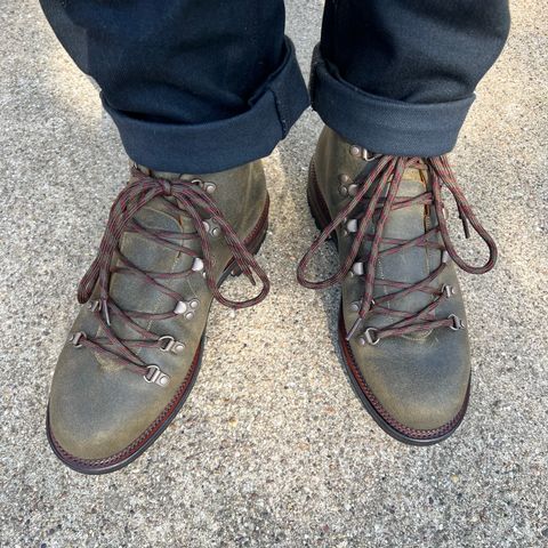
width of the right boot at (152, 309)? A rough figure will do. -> 0.10m
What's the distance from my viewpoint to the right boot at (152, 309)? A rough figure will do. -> 0.68m
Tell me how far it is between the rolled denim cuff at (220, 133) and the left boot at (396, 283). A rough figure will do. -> 0.19m
